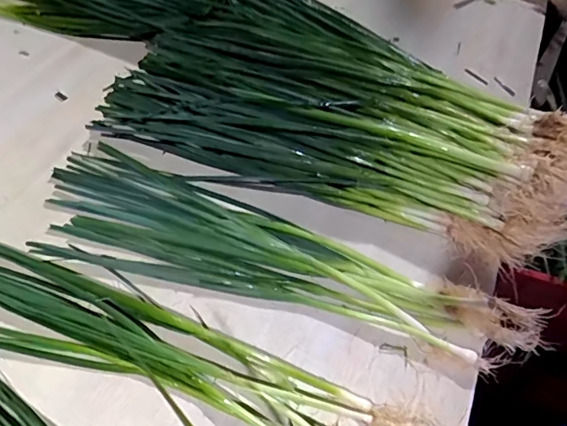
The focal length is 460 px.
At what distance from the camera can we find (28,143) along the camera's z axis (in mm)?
785

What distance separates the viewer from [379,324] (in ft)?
1.931

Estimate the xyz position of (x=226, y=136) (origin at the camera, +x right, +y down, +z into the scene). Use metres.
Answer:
(-0.090, -0.121, 0.723)

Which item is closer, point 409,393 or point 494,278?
point 409,393

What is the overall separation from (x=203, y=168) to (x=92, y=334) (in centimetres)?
30.6

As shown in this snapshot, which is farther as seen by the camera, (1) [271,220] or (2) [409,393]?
(1) [271,220]

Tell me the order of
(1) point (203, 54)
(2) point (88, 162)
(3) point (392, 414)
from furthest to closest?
(1) point (203, 54)
(2) point (88, 162)
(3) point (392, 414)

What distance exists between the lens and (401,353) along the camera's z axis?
1.898ft

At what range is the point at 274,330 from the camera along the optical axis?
591mm

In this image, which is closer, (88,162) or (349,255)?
(349,255)

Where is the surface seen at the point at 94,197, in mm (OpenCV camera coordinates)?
(-288, -24, 694)

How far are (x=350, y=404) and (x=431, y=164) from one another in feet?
1.118

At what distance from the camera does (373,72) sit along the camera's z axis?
0.728m

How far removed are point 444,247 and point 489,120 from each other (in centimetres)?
19.9

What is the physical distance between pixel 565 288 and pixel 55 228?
0.860 meters

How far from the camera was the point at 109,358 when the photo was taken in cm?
54.7

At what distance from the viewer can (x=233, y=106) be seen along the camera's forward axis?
74.5 centimetres

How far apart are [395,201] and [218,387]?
0.355 metres

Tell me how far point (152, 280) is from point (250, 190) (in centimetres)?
20.3

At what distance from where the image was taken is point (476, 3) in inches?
44.14

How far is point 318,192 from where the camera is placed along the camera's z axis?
0.706m

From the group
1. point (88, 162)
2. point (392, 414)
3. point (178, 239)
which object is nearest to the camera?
point (392, 414)

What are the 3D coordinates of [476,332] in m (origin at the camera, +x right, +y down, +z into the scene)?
(0.247, 0.153, 0.585)
